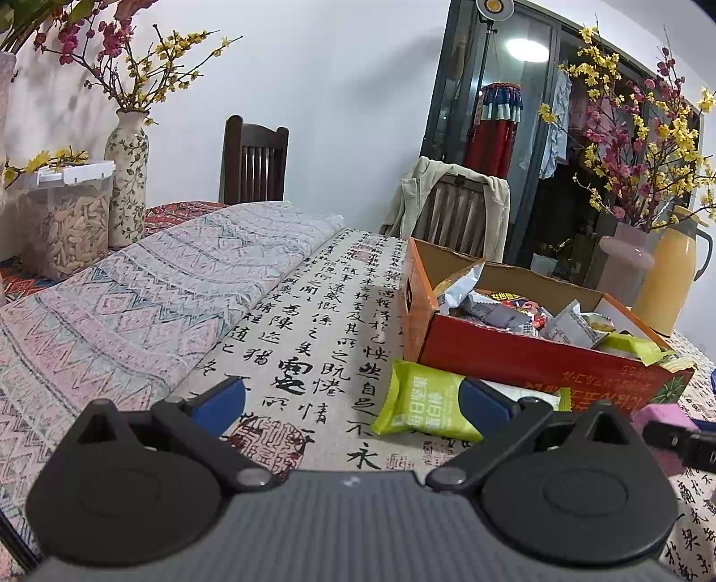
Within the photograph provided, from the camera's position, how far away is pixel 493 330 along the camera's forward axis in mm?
211

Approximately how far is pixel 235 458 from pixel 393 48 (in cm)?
216.5

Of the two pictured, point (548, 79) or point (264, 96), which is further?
point (548, 79)

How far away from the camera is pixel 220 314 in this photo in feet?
0.857

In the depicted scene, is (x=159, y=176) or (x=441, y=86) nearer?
(x=159, y=176)

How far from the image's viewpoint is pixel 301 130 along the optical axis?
1368mm

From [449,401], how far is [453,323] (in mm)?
51

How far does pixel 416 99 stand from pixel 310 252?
5.758 ft

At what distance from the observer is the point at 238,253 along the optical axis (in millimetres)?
424

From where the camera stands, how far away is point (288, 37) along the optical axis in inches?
36.30

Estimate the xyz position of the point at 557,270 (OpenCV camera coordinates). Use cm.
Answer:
(235.8, -31.3, 334.8)

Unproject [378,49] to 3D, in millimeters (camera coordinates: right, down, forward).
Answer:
(149, -1460, 1569)

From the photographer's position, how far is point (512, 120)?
1.311m

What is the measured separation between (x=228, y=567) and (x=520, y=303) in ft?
1.366

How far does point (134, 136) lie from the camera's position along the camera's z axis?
34.5cm

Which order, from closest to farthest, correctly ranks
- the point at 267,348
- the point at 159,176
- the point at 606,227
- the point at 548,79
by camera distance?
1. the point at 267,348
2. the point at 159,176
3. the point at 548,79
4. the point at 606,227

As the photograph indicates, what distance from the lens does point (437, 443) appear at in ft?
0.660

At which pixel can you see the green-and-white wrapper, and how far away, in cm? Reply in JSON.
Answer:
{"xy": [425, 405], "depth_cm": 20.3}
